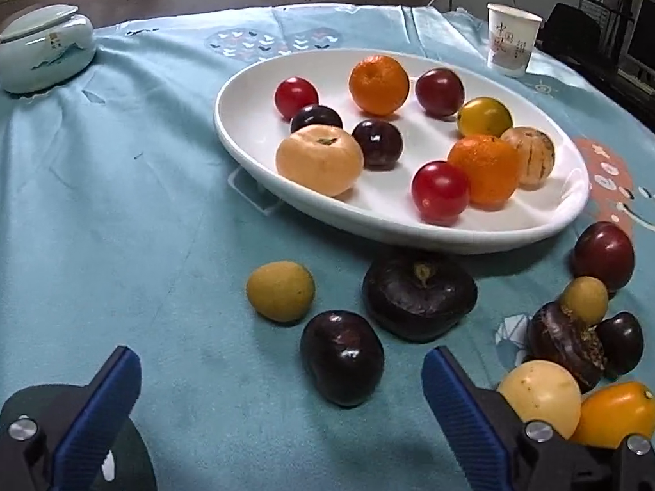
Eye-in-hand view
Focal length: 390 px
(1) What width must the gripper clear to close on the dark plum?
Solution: 0.028 metres
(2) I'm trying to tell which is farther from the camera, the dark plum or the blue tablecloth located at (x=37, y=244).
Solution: the blue tablecloth
